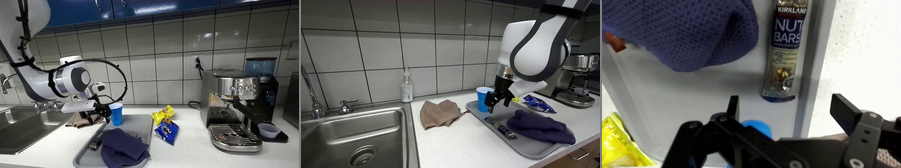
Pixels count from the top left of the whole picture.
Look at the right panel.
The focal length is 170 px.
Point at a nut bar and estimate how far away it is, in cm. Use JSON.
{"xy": [784, 55], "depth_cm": 20.1}
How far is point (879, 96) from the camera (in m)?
0.25
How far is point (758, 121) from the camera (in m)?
0.28
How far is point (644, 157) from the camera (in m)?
0.33
